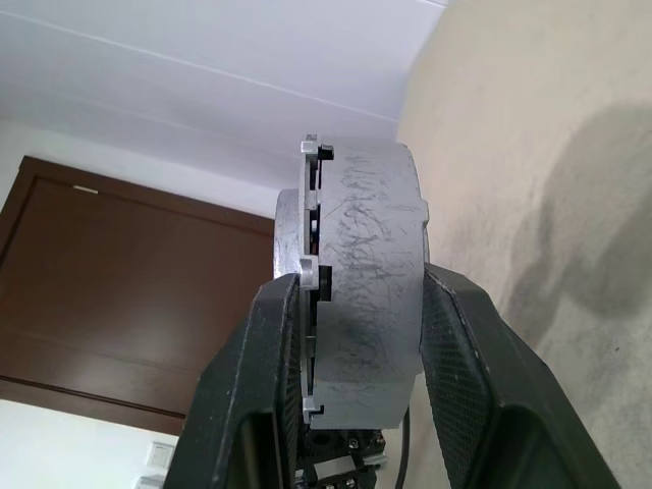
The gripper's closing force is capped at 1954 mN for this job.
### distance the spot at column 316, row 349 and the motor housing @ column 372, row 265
2.4 cm.

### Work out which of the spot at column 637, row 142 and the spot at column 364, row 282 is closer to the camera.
The spot at column 364, row 282.

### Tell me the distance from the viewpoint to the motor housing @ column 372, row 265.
9.4 cm.

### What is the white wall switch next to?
The white wall switch is next to the brown door.

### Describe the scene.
Two black gripper fingers hold a scratched, silver, round metal part in the middle of the view. Behind it are a brown door, a white wall and a pale panelled ceiling, all tilted. A beige surface with a shadow on it fills the right side.

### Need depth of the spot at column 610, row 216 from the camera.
18.8 cm.

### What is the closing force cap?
1954 mN

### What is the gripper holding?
A scratched, round silver metal part

